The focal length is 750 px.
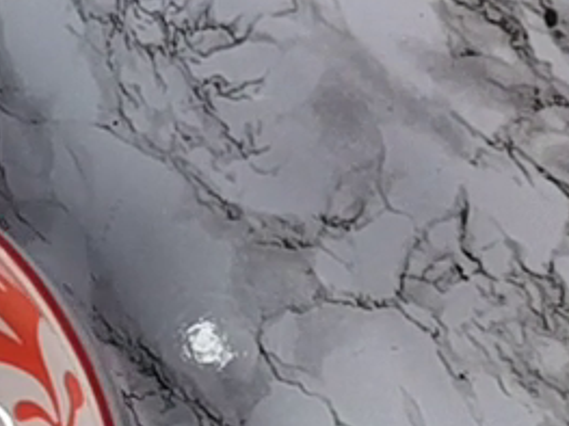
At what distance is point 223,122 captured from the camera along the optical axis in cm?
32.8

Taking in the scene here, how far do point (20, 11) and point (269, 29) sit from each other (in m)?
0.173

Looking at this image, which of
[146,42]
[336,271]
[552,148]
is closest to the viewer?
[552,148]

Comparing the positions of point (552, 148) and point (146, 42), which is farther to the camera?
point (146, 42)

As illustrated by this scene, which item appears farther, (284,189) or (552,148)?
(284,189)

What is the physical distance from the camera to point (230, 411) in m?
0.298

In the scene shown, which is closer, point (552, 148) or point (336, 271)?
point (552, 148)

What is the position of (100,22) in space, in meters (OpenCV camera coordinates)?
(-0.095, -0.101, 0.378)

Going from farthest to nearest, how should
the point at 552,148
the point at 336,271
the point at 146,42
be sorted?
the point at 146,42, the point at 336,271, the point at 552,148

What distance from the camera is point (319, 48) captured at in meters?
0.315

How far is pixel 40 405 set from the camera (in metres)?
0.139

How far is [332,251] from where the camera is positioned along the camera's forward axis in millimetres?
294

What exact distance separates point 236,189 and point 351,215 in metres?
0.054

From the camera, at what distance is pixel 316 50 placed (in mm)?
315

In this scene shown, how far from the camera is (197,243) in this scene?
0.322 metres

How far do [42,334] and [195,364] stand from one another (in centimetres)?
18.9

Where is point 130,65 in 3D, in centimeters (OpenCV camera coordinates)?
(-7.5, -7.4, 36.1)

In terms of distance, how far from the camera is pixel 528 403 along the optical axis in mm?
248

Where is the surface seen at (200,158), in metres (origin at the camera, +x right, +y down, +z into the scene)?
(-0.037, -0.024, 0.330)

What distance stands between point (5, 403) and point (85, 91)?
0.254 metres

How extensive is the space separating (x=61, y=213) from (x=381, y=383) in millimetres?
184

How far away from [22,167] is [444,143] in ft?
0.736

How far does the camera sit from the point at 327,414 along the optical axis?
28.0 cm
